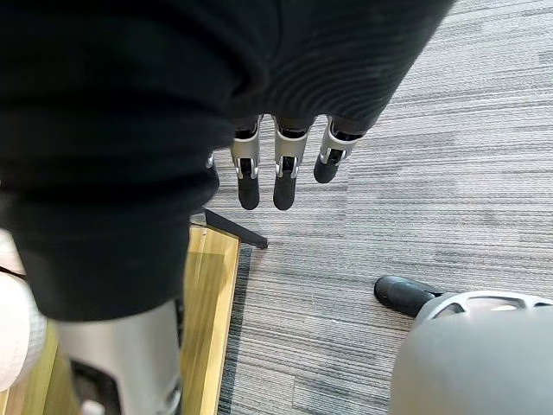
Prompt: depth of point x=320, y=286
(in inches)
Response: around 21.8 inches

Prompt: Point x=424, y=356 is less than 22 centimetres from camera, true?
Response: yes

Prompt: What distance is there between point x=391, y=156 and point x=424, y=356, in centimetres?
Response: around 50.4 centimetres

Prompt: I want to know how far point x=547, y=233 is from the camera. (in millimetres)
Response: around 434 millimetres

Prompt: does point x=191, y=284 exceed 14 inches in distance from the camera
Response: yes

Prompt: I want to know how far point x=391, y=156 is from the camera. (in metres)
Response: around 0.557 metres

